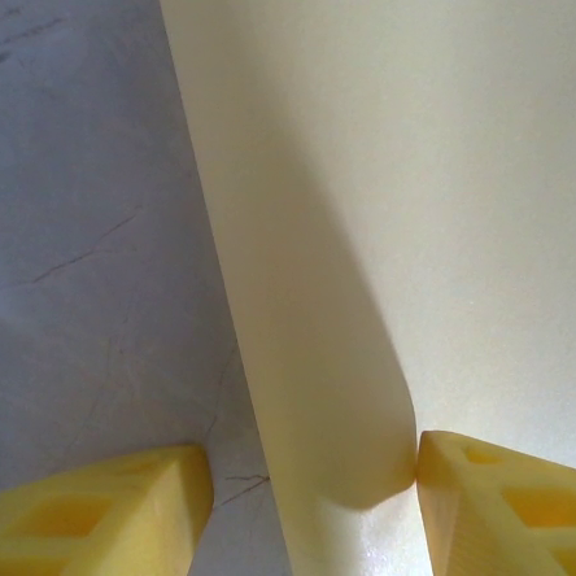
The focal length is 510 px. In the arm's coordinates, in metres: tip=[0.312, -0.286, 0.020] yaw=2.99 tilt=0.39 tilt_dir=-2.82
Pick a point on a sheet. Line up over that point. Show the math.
Sheet: pixel (450, 187)
Spot straight below the gripper: (303, 457)
Error right in the image ≈ 0.028 m
Error up in the image ≈ 0.048 m
Image right, in the arm's axes = (cos(yaw), sin(yaw)) = (cos(2.99), sin(2.99)) = (-0.989, 0.151)
Image up, in the arm's axes = (-sin(yaw), cos(yaw)) = (-0.151, -0.989)
Move = error right × image right + error up × image up = 0.028 × (-0.989, 0.151) + 0.048 × (-0.151, -0.989) = (-0.035, -0.043) m
Target = tip + move = (0.312, -0.286) + (-0.035, -0.043) = (0.277, -0.329) m
Distance to move = √((-0.035)² + (-0.043)²) = 0.055 m
Lined up before the move (within 0.02 m)? 0.055 ≥ 0.02, so no
